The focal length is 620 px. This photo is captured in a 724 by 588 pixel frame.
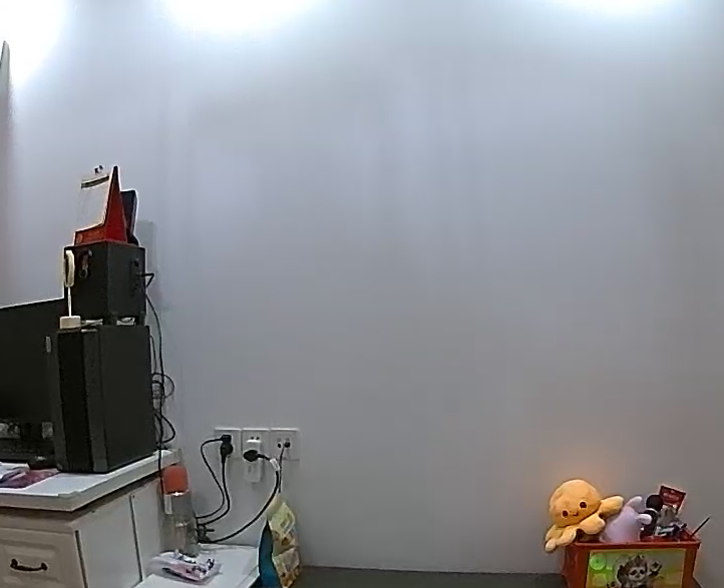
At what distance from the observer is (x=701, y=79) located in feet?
4.90

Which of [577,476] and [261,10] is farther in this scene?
[261,10]

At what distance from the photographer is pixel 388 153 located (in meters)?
1.62

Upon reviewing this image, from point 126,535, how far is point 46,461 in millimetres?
310

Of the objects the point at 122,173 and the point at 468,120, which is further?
the point at 122,173

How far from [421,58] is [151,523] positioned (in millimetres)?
1428

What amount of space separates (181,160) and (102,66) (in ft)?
1.66

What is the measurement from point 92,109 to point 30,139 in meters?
0.26

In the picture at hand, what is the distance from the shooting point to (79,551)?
113.7 centimetres

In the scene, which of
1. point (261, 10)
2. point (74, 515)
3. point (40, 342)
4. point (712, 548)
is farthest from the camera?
point (261, 10)

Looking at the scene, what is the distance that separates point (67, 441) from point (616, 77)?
1700 mm

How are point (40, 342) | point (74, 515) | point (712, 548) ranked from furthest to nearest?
1. point (40, 342)
2. point (712, 548)
3. point (74, 515)

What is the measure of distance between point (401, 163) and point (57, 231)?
3.508ft

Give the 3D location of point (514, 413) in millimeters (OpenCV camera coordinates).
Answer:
(384, 292, 1501)

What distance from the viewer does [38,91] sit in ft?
6.12

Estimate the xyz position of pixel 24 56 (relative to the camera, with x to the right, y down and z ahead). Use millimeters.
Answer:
(-1196, -936, 1900)

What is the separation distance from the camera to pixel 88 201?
4.940ft

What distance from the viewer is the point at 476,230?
1.56m

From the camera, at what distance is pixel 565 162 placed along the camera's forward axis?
1.54 m

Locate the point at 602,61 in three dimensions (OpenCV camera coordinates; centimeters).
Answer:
(63.9, -67.7, 154.5)

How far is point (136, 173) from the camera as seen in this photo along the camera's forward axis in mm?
1748

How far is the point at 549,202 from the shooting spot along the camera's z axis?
5.030 feet
